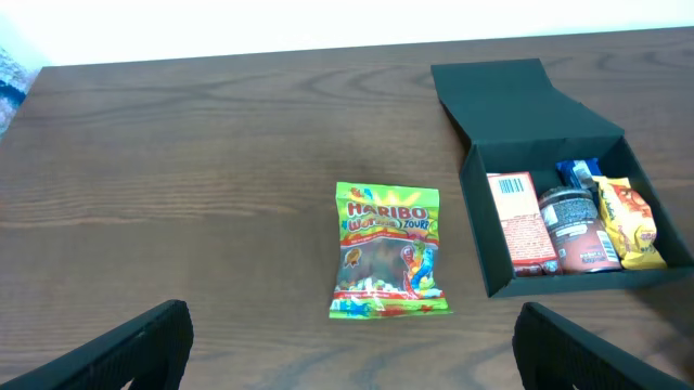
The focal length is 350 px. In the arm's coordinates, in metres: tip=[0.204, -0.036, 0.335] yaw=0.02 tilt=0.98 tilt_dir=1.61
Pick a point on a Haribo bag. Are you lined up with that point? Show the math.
Haribo bag: at (388, 215)
Spot straight below the gripper: (355, 381)
Error right in the image ~ 0.044 m
Error up in the image ~ 0.193 m
Image right, in the arm's axes = (cos(yaw), sin(yaw)) = (cos(0.02), sin(0.02)) = (1.000, 0.020)
Image up, in the arm's axes = (-sin(yaw), cos(yaw)) = (-0.020, 1.000)
Move = error right * image right + error up * image up = 0.044 * (1.000, 0.020) + 0.193 * (-0.020, 1.000) = (0.040, 0.194) m
New position = tip + move = (0.204, -0.036) + (0.040, 0.194) = (0.244, 0.158) m
Length of the move = sqrt(0.040**2 + 0.194**2) = 0.198 m
Lined up (within 0.02 m)? 0.198 >= 0.02, so no
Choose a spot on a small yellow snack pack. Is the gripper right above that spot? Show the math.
Small yellow snack pack: at (625, 209)
Spot straight below the gripper: (355, 381)
Error right in the image ~ 0.310 m
Error up in the image ~ 0.172 m
Image right, in the arm's axes = (cos(yaw), sin(yaw)) = (cos(0.02), sin(0.02)) = (1.000, 0.020)
Image up, in the arm's axes = (-sin(yaw), cos(yaw)) = (-0.020, 1.000)
Move = error right * image right + error up * image up = 0.310 * (1.000, 0.020) + 0.172 * (-0.020, 1.000) = (0.307, 0.178) m
New position = tip + move = (0.204, -0.036) + (0.307, 0.178) = (0.511, 0.142) m
Length of the move = sqrt(0.307**2 + 0.178**2) = 0.355 m
Lined up (within 0.02 m)? 0.355 >= 0.02, so no
